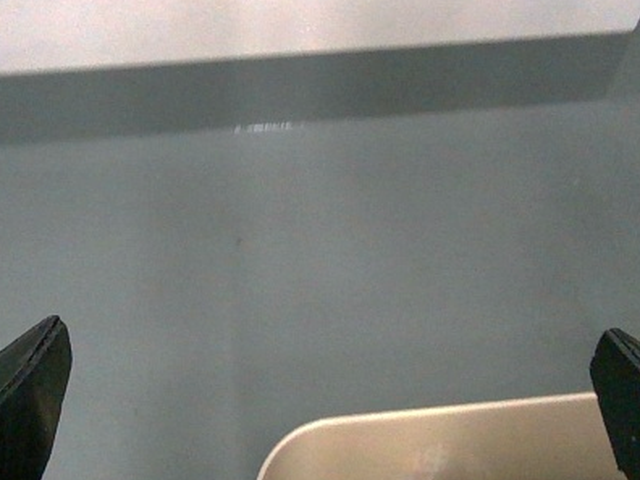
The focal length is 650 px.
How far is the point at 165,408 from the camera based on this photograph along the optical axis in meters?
0.66

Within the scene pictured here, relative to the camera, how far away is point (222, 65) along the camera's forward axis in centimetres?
82.7

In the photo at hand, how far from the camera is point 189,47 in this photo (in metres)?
0.80

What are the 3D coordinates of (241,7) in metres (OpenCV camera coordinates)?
(-0.094, -0.280, 0.763)

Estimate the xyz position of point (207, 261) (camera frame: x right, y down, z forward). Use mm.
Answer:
(-137, 25, 778)

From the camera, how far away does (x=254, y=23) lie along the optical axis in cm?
78.6

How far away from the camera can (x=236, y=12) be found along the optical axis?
76.6 cm

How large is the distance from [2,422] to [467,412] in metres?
0.39

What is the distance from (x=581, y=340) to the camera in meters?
0.73

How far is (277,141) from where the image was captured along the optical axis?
36.08 inches

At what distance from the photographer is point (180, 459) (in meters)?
0.63

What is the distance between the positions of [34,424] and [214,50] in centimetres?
77.6

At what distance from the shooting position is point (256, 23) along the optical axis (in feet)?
2.58

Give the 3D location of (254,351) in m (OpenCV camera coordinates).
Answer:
(-0.072, 0.122, 0.706)
